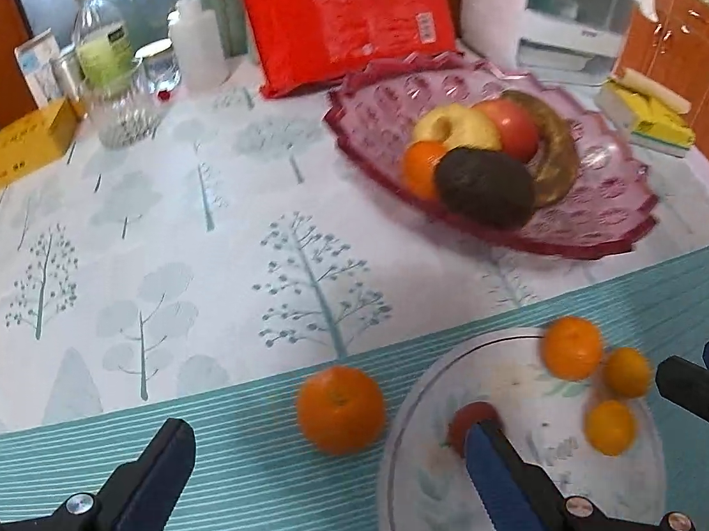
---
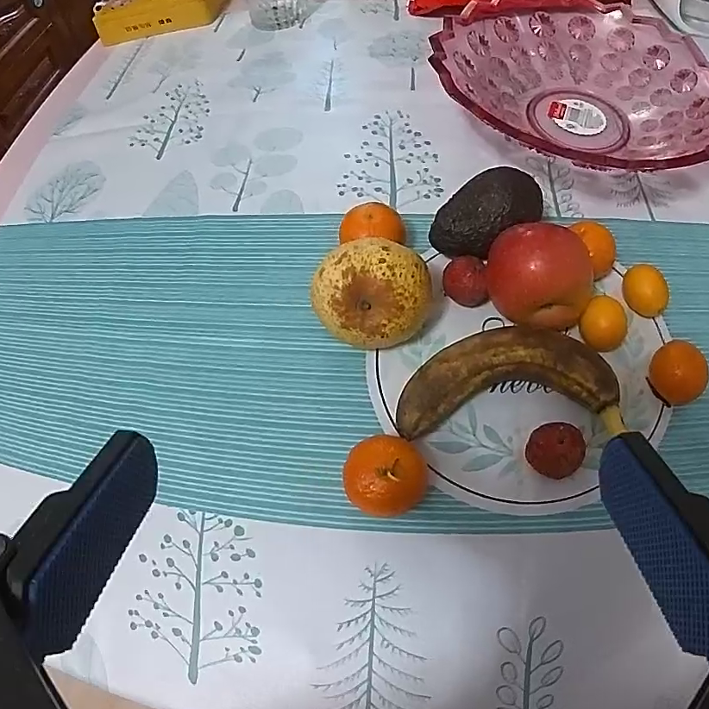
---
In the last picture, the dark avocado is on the right.
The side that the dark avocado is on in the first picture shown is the right.
